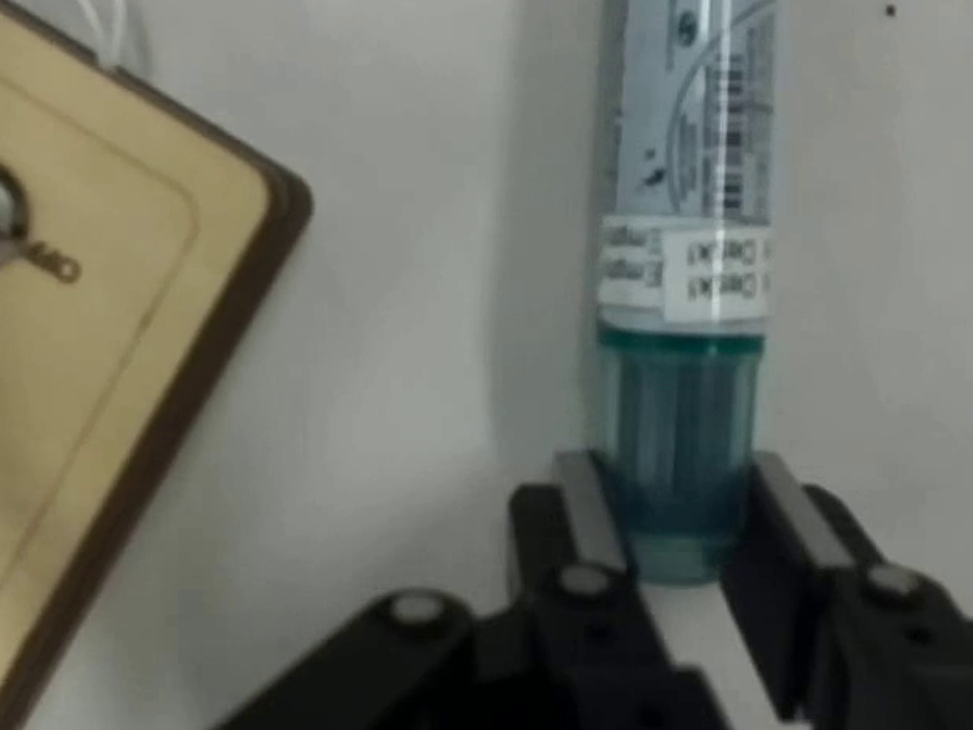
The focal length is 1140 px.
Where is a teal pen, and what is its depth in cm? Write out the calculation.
Location: (683, 220)
Edge pixels: (602, 209), (769, 213)
Apparent size = √((769 - 602)² + (213 - 209)²) = 167 px
Actual size ≈ 2.2 cm
Distance = focal length × actual size / apparent size = 1140 × 2.2 / 167 = 15.0 cm
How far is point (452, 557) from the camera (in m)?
0.188
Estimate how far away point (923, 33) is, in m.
0.171
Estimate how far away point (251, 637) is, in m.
0.192
